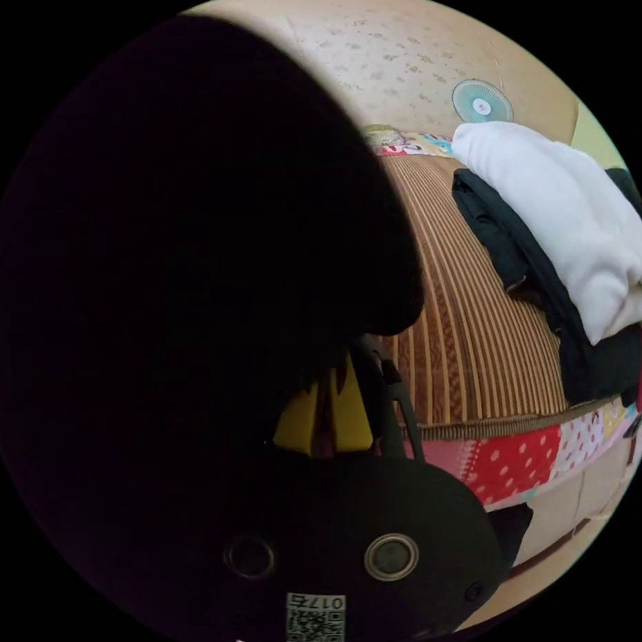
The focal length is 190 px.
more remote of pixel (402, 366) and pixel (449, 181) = Pixel (449, 181).
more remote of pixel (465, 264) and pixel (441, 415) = Pixel (465, 264).
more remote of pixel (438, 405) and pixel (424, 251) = Pixel (424, 251).
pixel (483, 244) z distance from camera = 9 in.
